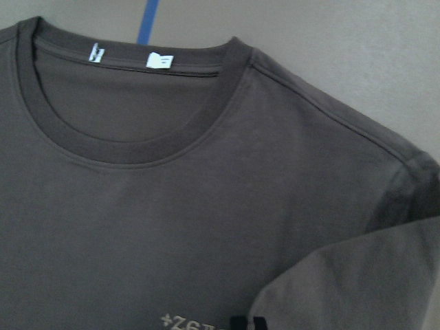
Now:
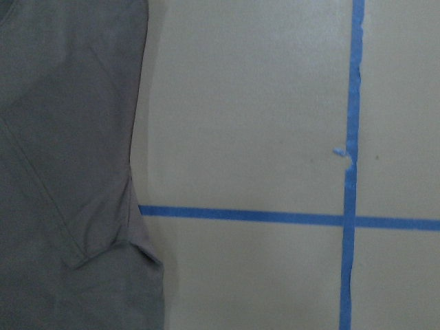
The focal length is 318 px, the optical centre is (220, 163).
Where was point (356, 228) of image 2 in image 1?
out of view
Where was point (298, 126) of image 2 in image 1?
out of view
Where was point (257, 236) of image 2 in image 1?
out of view
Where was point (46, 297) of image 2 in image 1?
out of view
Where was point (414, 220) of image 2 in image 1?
out of view
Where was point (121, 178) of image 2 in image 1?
out of view
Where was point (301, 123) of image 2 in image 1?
out of view
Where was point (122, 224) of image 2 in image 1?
out of view
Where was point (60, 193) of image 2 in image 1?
out of view
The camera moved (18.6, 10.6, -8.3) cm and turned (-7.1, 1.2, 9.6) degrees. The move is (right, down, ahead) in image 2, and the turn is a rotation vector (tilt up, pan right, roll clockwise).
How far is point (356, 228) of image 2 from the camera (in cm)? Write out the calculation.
Same point in image 1: out of view, so can't triangulate
Depth by eye ~ 27.4 cm
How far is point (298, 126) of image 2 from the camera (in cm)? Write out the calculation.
Same point in image 1: out of view, so can't triangulate
Depth by eye ~ 28.2 cm
